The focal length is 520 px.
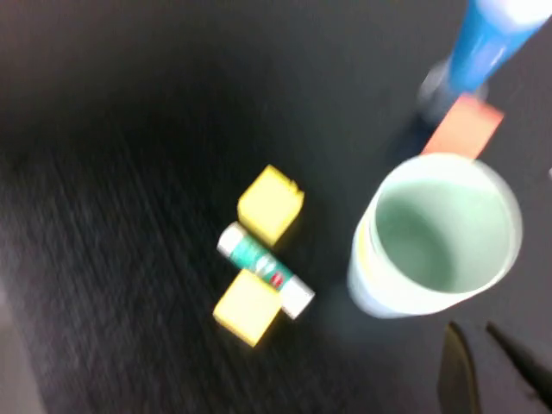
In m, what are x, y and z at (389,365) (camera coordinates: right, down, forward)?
(0.090, 0.114, 0.392)

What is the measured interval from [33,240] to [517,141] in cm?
41.0

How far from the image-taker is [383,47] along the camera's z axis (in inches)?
18.93

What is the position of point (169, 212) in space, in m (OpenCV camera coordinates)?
(-0.082, 0.000, 0.428)

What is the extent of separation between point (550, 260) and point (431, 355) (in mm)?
124

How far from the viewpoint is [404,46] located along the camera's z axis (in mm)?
482

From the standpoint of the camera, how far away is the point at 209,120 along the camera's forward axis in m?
0.455

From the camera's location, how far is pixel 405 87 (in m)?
0.470

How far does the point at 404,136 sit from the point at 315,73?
0.321ft

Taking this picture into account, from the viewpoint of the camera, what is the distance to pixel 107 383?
1.259 ft

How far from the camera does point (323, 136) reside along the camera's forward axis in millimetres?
454

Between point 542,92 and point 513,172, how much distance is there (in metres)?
0.085

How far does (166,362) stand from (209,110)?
21.4 centimetres

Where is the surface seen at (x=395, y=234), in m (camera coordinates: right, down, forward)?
(0.094, 0.016, 0.390)

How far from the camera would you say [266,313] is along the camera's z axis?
1.245 ft

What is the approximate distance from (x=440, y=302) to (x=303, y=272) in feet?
0.443

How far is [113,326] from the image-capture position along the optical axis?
39.6 centimetres

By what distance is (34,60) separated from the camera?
1.541 feet
